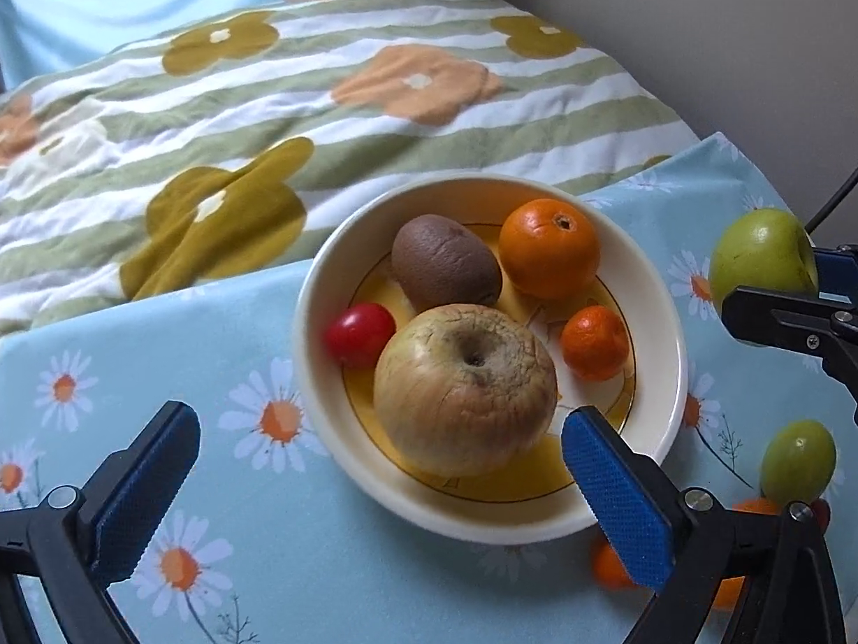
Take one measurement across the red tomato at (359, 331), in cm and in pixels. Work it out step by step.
Actual size ≈ 3.4 cm
Edge pixels: (339, 366), (376, 303)
Size in the image = sqrt((376 - 339)^2 + (366 - 303)^2) = 73 px
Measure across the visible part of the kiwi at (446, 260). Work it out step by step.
Actual size ≈ 5.2 cm
Edge pixels: (391, 266), (494, 256)
Size in the image = sqrt((494 - 391)^2 + (266 - 256)^2) = 103 px
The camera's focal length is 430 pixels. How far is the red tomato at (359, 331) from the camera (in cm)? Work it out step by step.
Depth = focal length * actual size / size in the image = 430 * 3.4 / 73 = 20.0 cm
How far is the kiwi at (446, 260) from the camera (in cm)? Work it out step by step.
Depth = focal length * actual size / size in the image = 430 * 5.2 / 103 = 21.7 cm
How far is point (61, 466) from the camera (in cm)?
17.8
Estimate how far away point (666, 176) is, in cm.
33.4
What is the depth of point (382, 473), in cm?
16.4
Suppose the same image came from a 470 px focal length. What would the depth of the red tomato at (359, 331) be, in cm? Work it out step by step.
Depth = focal length * actual size / size in the image = 470 * 3.4 / 73 = 21.9 cm
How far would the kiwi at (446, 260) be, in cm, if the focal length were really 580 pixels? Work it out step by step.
Depth = focal length * actual size / size in the image = 580 * 5.2 / 103 = 29.3 cm
